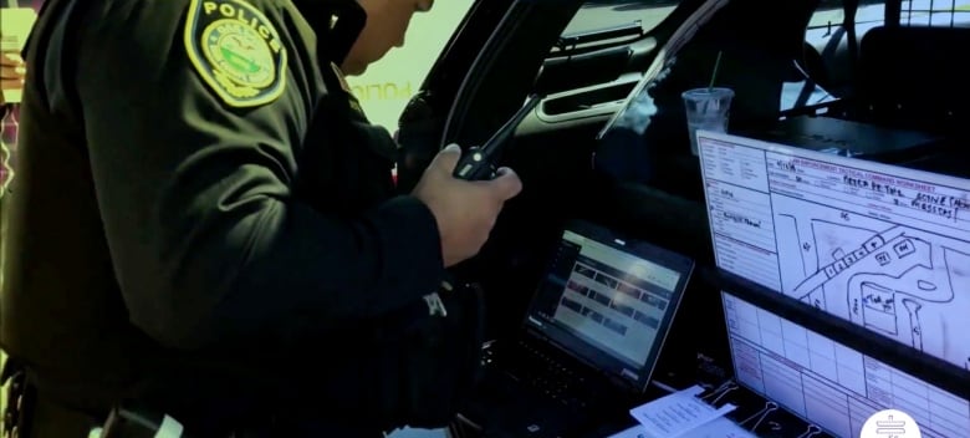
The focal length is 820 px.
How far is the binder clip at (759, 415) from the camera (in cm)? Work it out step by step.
Endpoints: (745, 429), (777, 405)
Actual span ≈ 4.7 cm
Span in the image = sqrt((777 - 745)^2 + (429 - 405)^2) = 40 px
Depth = focal length * actual span / span in the image = 820 * 4.7 / 40 = 96.3 cm
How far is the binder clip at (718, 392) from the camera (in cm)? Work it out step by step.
Endpoints: (707, 402), (734, 381)
Actual span ≈ 4.2 cm
Span in the image = sqrt((734 - 707)^2 + (402 - 381)^2) = 34 px
Depth = focal length * actual span / span in the image = 820 * 4.2 / 34 = 101.3 cm
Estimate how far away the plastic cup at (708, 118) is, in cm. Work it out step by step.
Endpoints: (697, 87), (696, 155)
Actual span ≈ 10.8 cm
Span in the image = sqrt((697 - 696)^2 + (155 - 87)^2) = 68 px
Depth = focal length * actual span / span in the image = 820 * 10.8 / 68 = 130.2 cm
